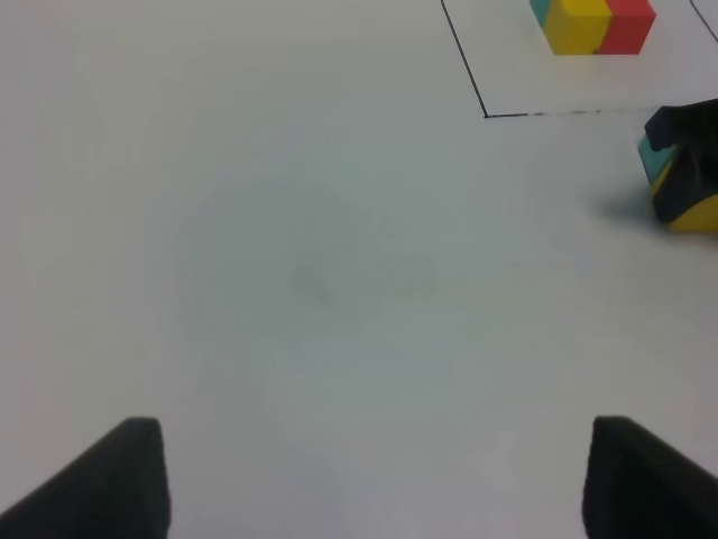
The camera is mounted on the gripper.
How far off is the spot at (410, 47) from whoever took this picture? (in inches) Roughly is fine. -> 22 inches.
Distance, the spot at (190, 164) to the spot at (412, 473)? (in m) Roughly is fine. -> 0.26 meters.
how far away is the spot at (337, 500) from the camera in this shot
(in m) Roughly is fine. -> 0.34 meters.
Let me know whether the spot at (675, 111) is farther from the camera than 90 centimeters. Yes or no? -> No.
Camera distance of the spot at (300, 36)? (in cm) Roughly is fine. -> 57 centimeters.
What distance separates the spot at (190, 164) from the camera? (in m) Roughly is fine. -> 0.47 meters.
